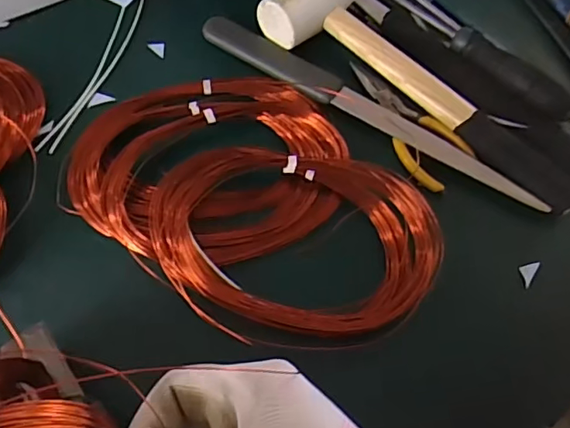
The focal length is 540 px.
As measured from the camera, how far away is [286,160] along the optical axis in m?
0.347

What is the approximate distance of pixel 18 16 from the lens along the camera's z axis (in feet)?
1.447

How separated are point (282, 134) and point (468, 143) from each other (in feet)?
0.422

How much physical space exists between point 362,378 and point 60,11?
1.235 feet

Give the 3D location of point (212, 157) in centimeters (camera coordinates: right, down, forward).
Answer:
(-4.7, -3.6, 34.8)

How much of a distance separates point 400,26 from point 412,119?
88mm

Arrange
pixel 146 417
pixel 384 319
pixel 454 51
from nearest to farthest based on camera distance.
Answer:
pixel 146 417
pixel 384 319
pixel 454 51

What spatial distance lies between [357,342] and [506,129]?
0.178 meters

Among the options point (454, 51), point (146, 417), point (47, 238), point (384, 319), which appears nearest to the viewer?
point (146, 417)

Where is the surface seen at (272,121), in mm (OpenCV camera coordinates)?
(-8, -65, 376)

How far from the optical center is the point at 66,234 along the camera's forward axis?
1.169ft

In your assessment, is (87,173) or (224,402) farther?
(87,173)

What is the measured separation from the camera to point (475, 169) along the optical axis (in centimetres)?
36.2

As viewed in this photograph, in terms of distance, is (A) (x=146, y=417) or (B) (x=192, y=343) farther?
(B) (x=192, y=343)

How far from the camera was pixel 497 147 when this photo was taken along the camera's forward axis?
0.364 m

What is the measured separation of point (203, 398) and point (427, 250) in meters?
0.166

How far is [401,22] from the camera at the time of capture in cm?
42.7

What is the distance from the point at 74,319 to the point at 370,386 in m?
0.202

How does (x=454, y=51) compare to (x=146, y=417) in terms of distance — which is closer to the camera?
(x=146, y=417)

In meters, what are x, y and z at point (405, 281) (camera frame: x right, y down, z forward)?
(0.073, 0.040, 0.324)

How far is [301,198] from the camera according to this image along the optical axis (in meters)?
0.358

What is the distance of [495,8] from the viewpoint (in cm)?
44.7

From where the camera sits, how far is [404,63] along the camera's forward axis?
386 millimetres
